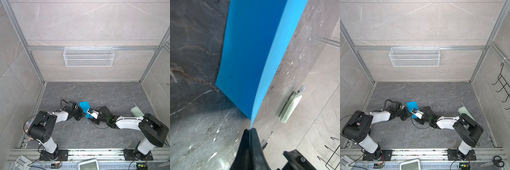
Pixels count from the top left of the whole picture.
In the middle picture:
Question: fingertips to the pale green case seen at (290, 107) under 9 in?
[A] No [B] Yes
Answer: A

